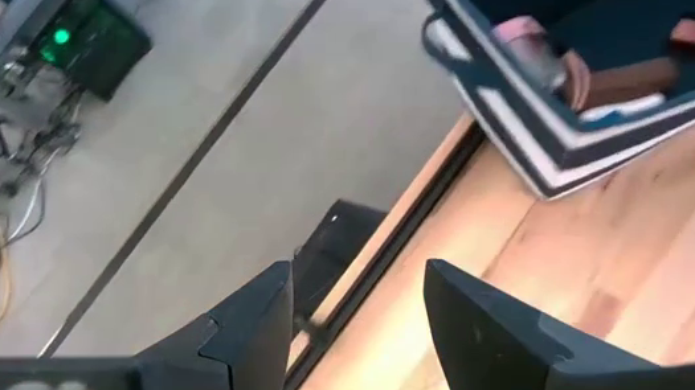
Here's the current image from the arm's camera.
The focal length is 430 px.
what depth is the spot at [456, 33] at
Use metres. 0.38 m
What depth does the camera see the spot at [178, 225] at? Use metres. 1.88 m
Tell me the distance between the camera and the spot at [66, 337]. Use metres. 1.87 m
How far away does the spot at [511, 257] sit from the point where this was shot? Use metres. 0.50 m
